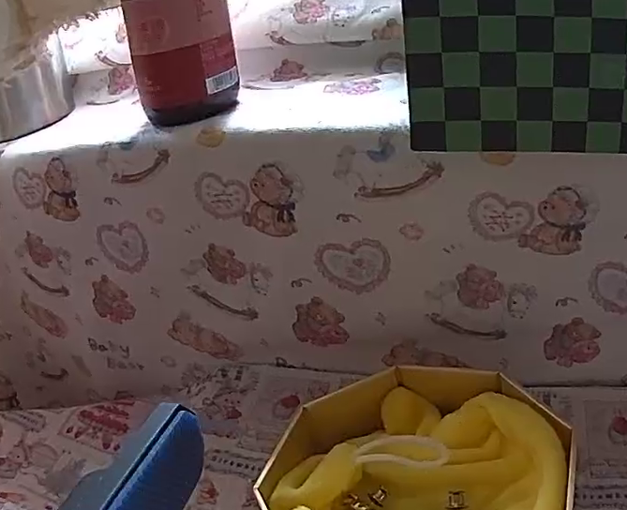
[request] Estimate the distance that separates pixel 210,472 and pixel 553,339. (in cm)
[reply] 18.9 cm
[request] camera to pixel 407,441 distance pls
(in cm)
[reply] 22.2 cm
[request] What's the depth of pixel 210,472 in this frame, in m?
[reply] 0.275 m
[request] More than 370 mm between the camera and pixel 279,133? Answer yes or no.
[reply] No
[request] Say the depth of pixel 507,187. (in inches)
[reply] 9.3 in
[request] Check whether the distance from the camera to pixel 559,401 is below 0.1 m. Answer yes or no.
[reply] No
